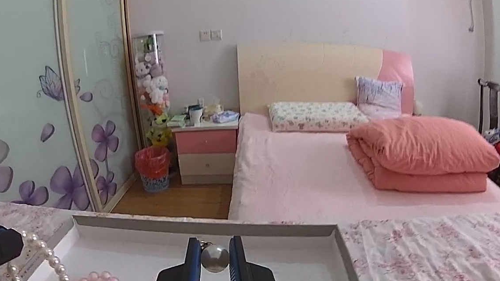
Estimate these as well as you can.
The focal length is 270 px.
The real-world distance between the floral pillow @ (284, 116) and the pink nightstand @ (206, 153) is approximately 611mm.
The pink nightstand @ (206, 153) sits 1923mm from the camera.
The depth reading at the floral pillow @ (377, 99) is 1706mm.
